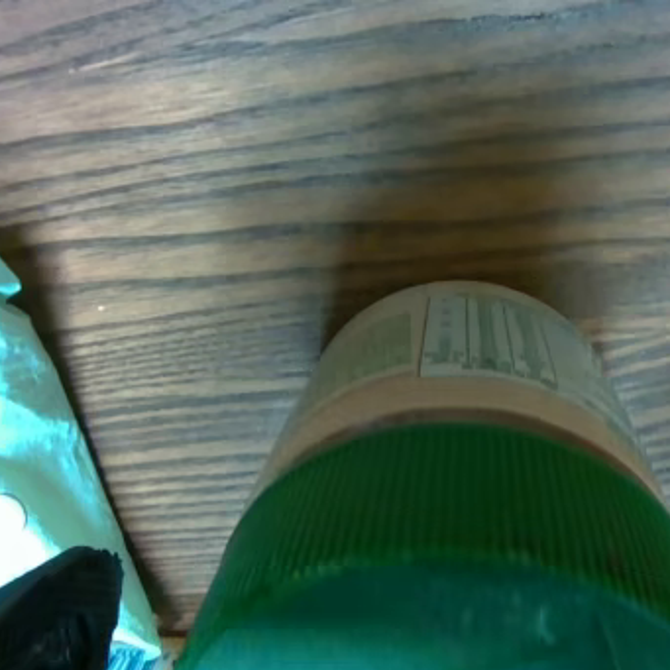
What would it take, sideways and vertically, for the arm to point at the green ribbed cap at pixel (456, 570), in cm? You'd go 0.5 cm to the right and 2.9 cm up.
